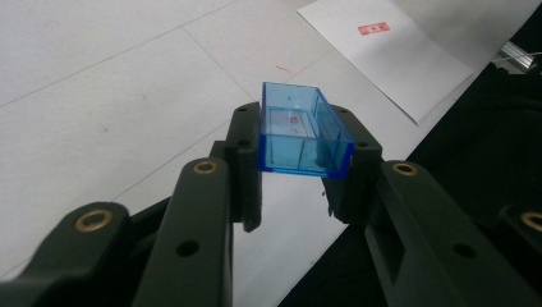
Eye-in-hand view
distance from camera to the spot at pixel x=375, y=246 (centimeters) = 8
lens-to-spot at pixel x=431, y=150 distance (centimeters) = 24
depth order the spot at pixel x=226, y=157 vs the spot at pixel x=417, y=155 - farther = spot at pixel x=417, y=155
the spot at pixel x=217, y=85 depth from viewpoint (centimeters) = 21
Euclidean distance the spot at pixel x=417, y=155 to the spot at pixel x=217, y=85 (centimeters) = 17
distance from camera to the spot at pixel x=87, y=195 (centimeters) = 16
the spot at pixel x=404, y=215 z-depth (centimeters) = 7
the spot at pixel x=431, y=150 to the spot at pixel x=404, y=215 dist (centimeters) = 21
